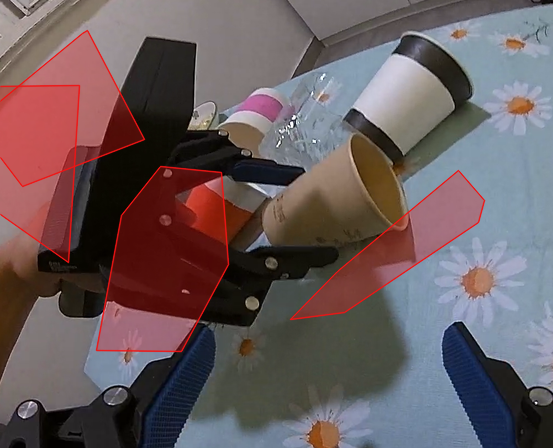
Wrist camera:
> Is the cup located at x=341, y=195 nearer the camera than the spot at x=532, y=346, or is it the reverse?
The spot at x=532, y=346
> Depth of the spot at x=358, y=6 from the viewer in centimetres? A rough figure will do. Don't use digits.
One hundred twenty-nine centimetres
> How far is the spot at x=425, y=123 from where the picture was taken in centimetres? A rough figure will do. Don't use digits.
Twenty-three centimetres
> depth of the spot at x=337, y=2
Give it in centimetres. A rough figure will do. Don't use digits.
One hundred thirty centimetres
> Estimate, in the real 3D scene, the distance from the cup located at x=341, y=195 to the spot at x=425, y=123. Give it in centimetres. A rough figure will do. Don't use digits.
Ten centimetres
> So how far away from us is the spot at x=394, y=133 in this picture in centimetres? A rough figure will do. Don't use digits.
Twenty-two centimetres
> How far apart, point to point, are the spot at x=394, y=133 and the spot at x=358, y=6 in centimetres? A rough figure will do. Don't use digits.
One hundred forty-four centimetres
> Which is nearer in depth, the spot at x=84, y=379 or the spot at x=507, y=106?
The spot at x=507, y=106
